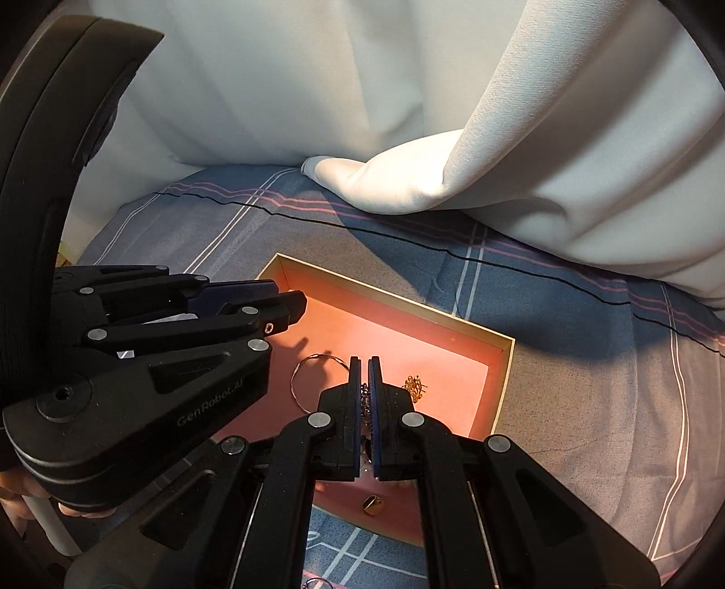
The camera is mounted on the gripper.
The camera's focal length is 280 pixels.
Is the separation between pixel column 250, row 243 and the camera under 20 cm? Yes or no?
no

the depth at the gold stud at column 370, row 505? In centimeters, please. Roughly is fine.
about 15 cm

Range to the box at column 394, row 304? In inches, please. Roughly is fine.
about 8 in

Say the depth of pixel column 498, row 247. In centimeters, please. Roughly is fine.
about 28 cm

